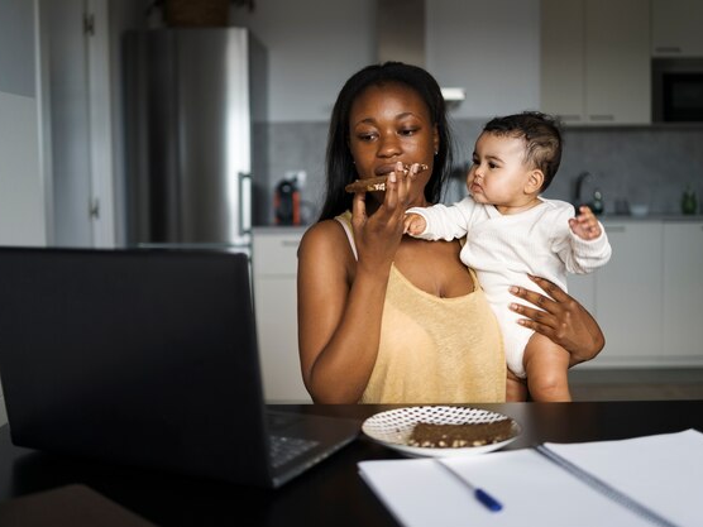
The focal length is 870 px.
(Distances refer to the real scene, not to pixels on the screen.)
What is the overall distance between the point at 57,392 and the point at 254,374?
0.93ft

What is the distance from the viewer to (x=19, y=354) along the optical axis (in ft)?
3.21

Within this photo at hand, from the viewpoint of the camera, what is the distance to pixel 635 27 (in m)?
5.40

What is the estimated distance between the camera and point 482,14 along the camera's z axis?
557 centimetres

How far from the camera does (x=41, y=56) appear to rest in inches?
140

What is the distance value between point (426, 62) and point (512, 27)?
598 millimetres

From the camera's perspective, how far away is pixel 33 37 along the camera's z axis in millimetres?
3069

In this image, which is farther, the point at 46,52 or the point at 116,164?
the point at 116,164

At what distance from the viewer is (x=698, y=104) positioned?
548 cm

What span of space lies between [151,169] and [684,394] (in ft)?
10.5

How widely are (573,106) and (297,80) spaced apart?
5.79 feet

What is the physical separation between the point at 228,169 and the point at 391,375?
3.39 m

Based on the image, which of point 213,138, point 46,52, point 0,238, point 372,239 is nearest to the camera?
point 372,239

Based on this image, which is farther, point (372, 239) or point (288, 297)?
point (288, 297)

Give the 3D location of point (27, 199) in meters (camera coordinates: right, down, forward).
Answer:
(-1.08, -0.22, 2.93)

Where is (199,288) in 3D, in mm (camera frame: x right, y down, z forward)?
(-141, 23, 810)

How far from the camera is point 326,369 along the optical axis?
1.53 metres

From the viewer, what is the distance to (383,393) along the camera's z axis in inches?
64.4

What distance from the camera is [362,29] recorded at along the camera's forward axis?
5.62 m

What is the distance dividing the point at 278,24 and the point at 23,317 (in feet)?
16.3

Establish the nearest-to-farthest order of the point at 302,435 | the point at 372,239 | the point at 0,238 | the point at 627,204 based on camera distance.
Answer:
the point at 302,435 → the point at 372,239 → the point at 0,238 → the point at 627,204

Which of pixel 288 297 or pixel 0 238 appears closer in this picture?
pixel 0 238

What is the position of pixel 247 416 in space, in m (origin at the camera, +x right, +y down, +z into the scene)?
(-0.10, 0.15, 0.83)
